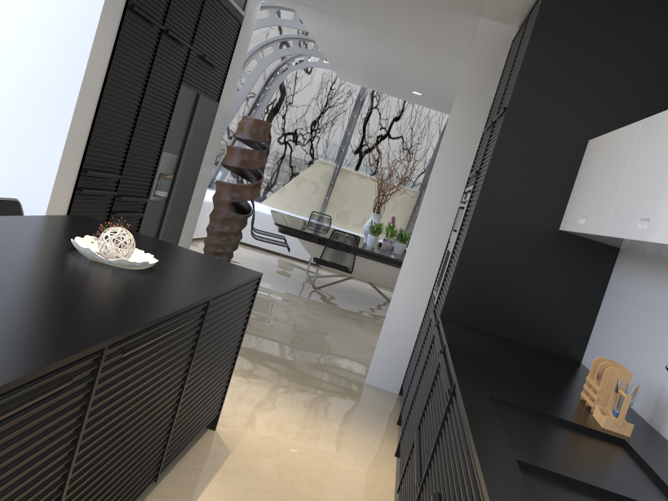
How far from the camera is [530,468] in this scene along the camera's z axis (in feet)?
6.13

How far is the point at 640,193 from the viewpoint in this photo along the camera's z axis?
278 cm

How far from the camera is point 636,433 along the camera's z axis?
263 centimetres

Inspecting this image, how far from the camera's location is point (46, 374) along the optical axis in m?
1.52

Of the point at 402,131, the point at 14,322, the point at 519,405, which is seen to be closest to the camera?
the point at 14,322

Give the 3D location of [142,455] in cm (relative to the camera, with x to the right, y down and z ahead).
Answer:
(-66, 71, 250)

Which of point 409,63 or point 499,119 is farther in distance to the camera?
point 409,63

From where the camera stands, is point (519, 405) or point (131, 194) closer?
point (519, 405)

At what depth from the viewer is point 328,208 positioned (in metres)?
12.5

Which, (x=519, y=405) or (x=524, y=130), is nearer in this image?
(x=519, y=405)

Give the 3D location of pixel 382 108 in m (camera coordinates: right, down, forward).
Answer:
(0.80, -2.34, 11.89)

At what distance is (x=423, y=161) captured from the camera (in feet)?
40.4

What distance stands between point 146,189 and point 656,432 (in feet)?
13.5

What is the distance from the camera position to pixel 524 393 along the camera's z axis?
272cm

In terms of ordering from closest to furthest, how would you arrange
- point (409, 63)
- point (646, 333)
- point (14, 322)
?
point (14, 322) → point (646, 333) → point (409, 63)

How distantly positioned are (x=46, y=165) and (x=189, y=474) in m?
2.13

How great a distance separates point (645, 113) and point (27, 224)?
3187mm

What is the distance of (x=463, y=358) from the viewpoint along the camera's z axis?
3.05 m

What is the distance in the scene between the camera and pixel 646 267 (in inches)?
138

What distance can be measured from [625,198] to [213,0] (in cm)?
395

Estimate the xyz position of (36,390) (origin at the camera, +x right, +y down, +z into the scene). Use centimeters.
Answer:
(-62, 29, 149)

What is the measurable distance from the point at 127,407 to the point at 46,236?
1.05 m

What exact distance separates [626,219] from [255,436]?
215 centimetres
